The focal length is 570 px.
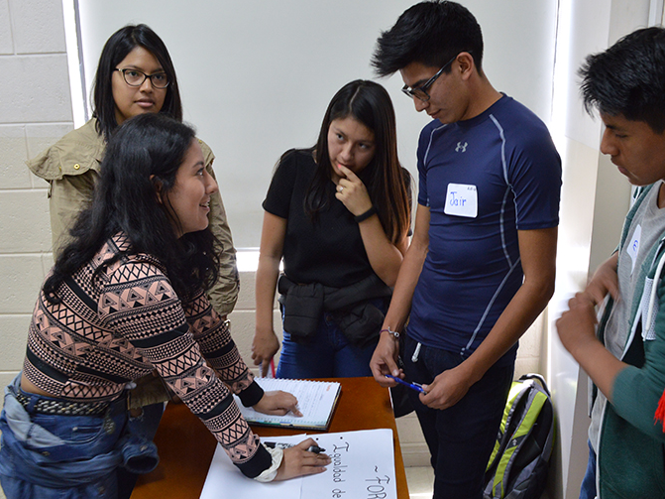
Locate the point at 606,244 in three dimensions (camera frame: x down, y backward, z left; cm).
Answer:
(-2, -190, -95)

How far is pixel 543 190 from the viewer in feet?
4.06

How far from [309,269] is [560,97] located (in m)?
1.38

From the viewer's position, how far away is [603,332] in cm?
107

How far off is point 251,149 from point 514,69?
1.17 meters

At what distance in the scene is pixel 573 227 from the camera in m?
2.13

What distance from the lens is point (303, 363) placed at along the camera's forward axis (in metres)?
1.75

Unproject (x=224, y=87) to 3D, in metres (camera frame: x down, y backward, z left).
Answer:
(-0.67, -2.43, 0.45)

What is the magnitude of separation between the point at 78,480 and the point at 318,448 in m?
0.46

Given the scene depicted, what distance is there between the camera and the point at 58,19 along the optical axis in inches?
90.4

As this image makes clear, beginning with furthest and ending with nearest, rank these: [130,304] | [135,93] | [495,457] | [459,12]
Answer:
[495,457] > [135,93] > [459,12] > [130,304]

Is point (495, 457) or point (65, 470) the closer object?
point (65, 470)

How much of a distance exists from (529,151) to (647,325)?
520mm

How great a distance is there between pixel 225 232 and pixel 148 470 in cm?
87

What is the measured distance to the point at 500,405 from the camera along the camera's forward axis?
4.67 feet

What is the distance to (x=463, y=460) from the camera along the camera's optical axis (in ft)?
4.62

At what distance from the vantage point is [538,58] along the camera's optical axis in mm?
2357

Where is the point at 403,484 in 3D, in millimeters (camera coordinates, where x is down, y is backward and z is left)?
(438, -1052, -134)

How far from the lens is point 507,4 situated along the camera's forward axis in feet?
7.58

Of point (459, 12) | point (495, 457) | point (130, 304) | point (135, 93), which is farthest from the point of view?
point (495, 457)

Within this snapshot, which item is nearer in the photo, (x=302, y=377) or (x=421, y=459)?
(x=302, y=377)

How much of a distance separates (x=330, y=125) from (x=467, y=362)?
2.61 feet

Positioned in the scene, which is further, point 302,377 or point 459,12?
point 302,377
